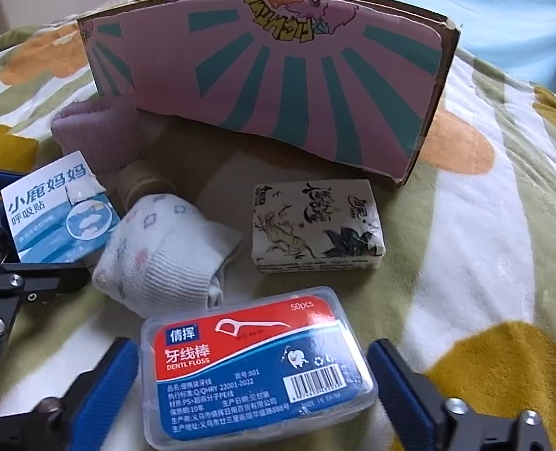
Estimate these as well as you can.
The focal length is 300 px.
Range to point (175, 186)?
19.2 cm.
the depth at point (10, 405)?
Its depth is about 7.8 cm.
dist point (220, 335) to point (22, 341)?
About 11.6 cm, straight-line.
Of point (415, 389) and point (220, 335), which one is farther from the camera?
Probably point (220, 335).
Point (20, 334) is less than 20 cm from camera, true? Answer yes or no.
yes
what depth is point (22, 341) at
About 10.7 cm.
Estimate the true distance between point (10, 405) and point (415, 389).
17.0 cm or so.
